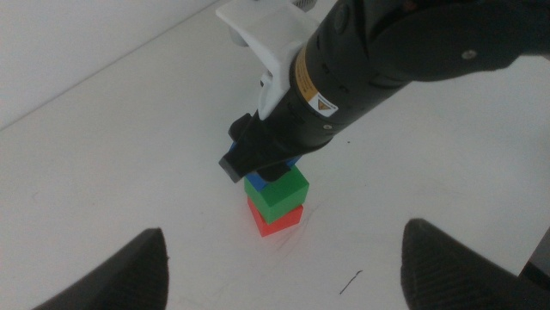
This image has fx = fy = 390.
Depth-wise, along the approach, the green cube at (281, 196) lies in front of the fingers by 10.2 in.
